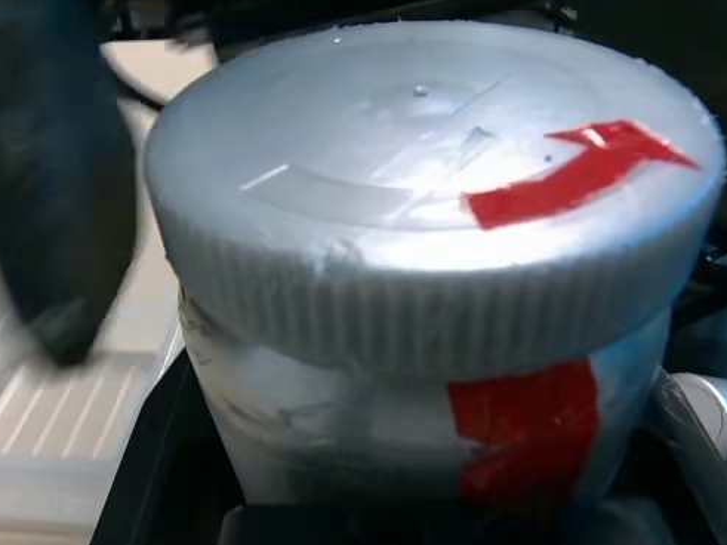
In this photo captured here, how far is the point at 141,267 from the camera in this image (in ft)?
1.162

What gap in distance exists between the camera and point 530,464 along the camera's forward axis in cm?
6.1

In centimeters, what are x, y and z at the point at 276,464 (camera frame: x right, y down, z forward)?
(-1.0, 2.3, 7.0)

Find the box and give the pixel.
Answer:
(30, 419)

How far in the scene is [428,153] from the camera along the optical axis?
0.198 feet

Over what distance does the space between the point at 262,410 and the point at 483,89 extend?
45 mm

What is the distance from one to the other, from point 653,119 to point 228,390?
0.184ft

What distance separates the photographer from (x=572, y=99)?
6.8 cm

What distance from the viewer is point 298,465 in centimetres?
6.7

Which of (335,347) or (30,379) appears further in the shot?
(30,379)

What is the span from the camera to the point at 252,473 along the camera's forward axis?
0.076 metres

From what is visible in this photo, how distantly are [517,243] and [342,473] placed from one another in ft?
0.105

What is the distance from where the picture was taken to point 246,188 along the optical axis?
0.057m

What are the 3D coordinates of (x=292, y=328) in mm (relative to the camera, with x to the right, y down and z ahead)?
(-6, 5, 53)

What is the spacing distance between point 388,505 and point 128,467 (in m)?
0.040

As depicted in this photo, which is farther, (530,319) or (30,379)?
(30,379)

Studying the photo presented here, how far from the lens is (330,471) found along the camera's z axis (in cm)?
6.5
